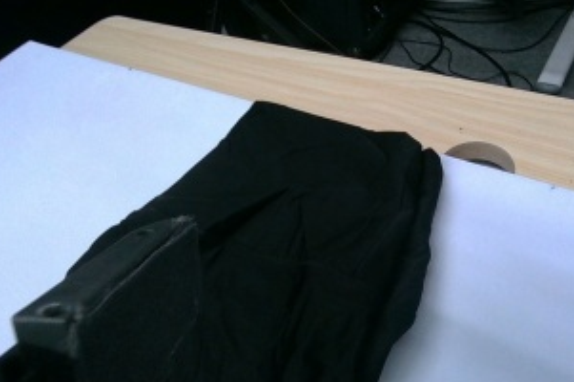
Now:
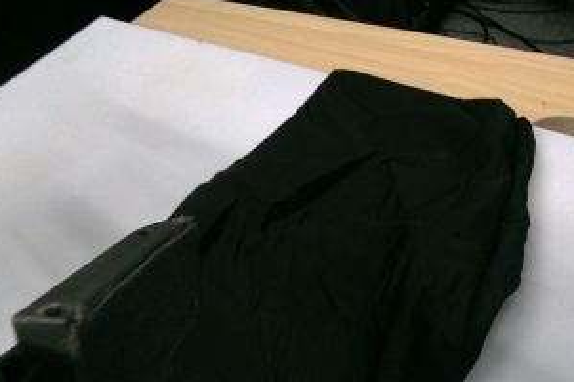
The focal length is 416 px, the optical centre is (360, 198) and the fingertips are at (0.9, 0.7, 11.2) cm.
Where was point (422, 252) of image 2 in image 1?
[318, 294]
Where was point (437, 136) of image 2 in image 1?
[349, 169]
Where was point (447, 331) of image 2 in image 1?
[338, 374]
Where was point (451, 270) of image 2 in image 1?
[344, 312]
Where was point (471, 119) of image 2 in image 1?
[380, 151]
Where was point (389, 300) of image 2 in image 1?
[286, 344]
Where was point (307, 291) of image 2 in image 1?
[214, 334]
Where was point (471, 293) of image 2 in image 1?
[363, 334]
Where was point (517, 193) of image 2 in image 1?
[419, 227]
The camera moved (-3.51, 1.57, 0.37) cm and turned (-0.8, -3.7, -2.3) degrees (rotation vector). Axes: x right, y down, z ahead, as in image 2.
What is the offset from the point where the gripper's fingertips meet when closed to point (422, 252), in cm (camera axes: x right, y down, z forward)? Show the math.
Match in image 1: (318, 294)
Lens distortion: small
Corrected for the turn = (318, 294) rotated by (0.8, 3.7, 2.3) degrees = (341, 286)
Shift in x = 341 - 422 = -81 px
Pixels from centre = 341 - 360 = -19 px
Depth = (focal length * move right - pixels from centre * move ahead) / shift = (416 * (-3.51) - (-19) * 0.37) / (-81) = (-1460.16 - (-7.03)) / (-81) = -1453.13 / (-81) = 17.9 cm
Right of the camera = (x - centre x) * depth / focal length = (422 - 360) * 17.9 / 416 = 2.7 cm
Down from the camera = (y - centre y) * depth / focal length = (252 - 198) * 17.9 / 416 = 2.3 cm
From the fingertips = (right, down, depth) - fingertips = (2.7, 2.3, 17.9) - (0.9, 0.7, 11.2) = (1.8, 1.6, 6.7) cm
Between the fingers? no
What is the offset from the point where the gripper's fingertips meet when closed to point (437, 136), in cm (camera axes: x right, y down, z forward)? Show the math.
Match in image 1: (349, 169)
Lens distortion: small
Corrected for the turn = (349, 169) rotated by (0.8, 3.7, 2.3) degrees = (377, 163)
Shift in x = 377 - 437 = -60 px
Pixels from centre = 377 - 360 = 17 px
Depth = (focal length * move right - pixels from centre * move ahead) / shift = (416 * (-3.51) - 17 * 0.37) / (-60) = (-1460.16 - 6.29) / (-60) = -1466.45 / (-60) = 24.4 cm
Right of the camera = (x - centre x) * depth / focal length = (437 - 360) * 24.4 / 416 = 4.5 cm
Down from the camera = (y - centre y) * depth / focal length = (136 - 198) * 24.4 / 416 = -3.6 cm
From the fingertips = (right, down, depth) - fingertips = (4.5, -3.6, 24.4) - (0.9, 0.7, 11.2) = (3.6, -4.3, 13.2) cm
Between the fingers? no
